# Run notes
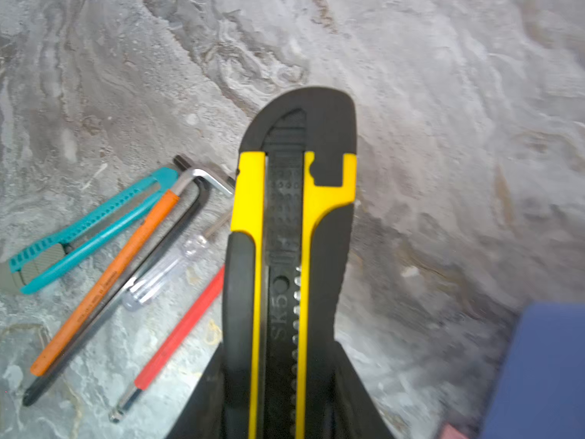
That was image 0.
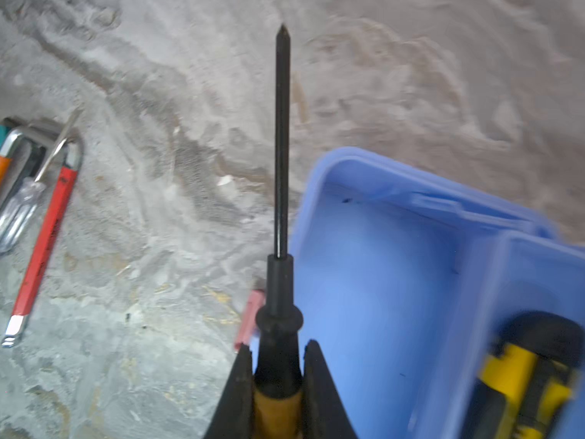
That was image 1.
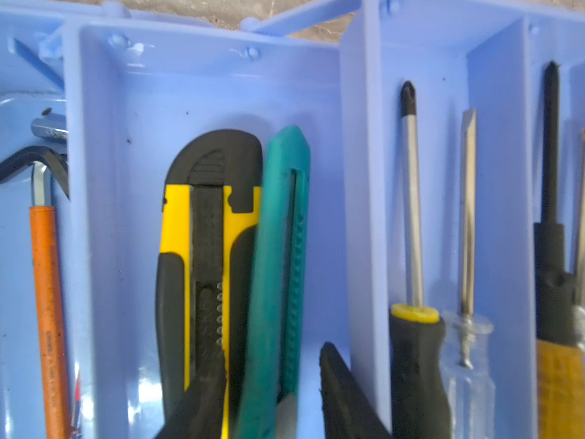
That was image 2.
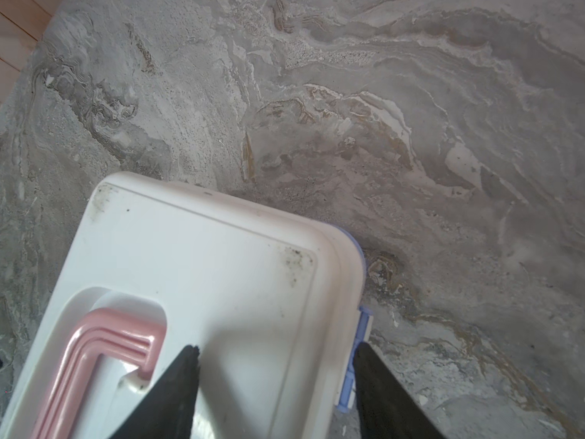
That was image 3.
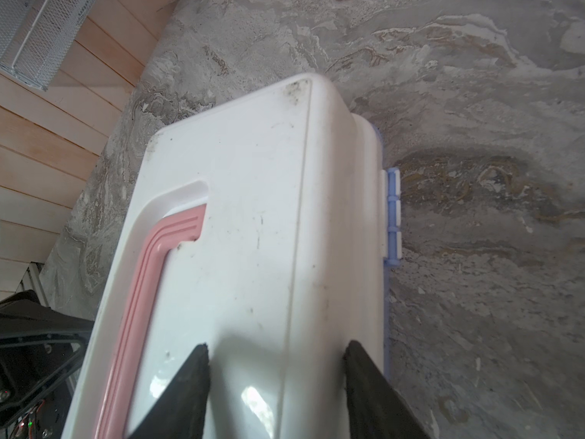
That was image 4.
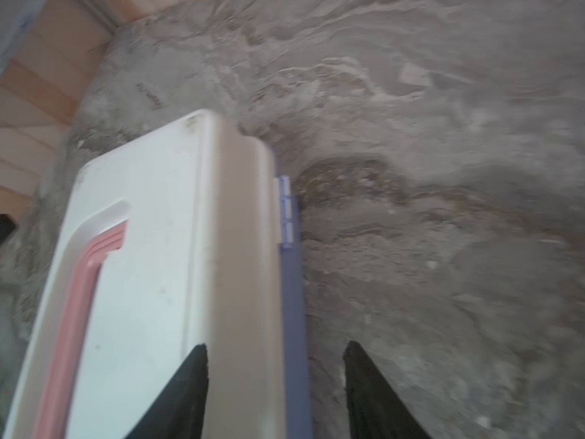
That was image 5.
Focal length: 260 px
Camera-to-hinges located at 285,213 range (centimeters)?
Around 17.3cm.
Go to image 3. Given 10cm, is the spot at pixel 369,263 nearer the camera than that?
No.
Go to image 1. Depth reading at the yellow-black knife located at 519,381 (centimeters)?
Around 14.1cm.
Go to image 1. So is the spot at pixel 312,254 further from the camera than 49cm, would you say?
No.
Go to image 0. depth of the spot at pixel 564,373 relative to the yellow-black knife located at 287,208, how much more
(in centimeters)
Around 7.9cm.
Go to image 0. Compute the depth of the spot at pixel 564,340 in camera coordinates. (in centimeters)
Around 16.6cm.
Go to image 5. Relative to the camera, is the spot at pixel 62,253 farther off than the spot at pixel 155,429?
Yes.
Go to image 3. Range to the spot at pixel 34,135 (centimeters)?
Around 36.9cm.
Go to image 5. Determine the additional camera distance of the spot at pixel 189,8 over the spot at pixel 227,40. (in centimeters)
Around 8.3cm.
